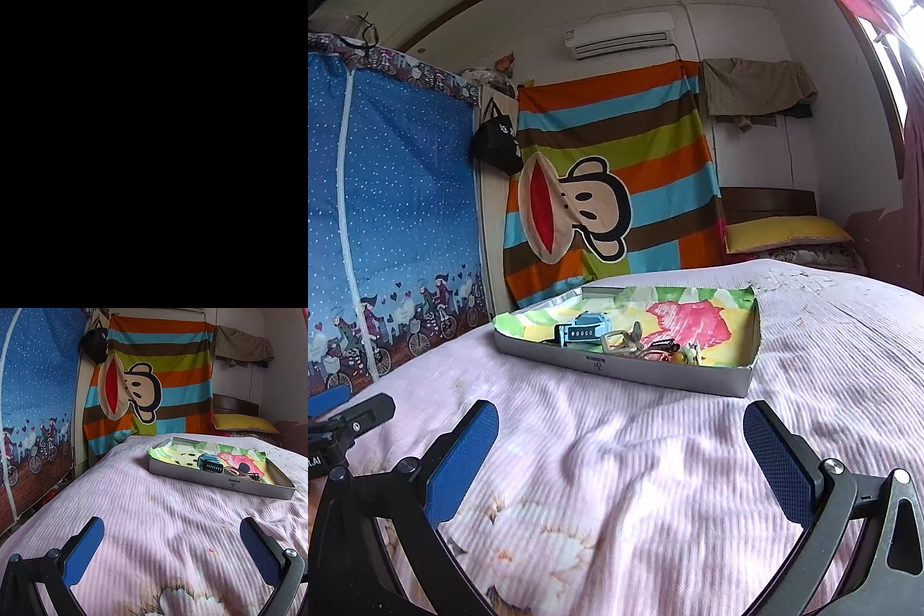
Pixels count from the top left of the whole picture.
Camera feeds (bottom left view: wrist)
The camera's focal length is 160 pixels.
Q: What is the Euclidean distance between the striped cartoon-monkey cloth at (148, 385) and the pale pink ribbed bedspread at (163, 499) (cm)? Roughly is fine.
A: Looks like 156 centimeters.
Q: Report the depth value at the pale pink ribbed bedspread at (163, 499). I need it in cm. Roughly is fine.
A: I'd estimate 24 centimeters.
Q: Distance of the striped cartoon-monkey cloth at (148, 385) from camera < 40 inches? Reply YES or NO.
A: NO.
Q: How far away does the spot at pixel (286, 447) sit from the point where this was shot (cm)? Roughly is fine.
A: Maybe 118 centimeters.
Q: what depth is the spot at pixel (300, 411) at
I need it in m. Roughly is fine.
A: 0.96 meters, roughly.
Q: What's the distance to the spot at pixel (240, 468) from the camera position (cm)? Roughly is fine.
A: The depth is 33 centimeters.
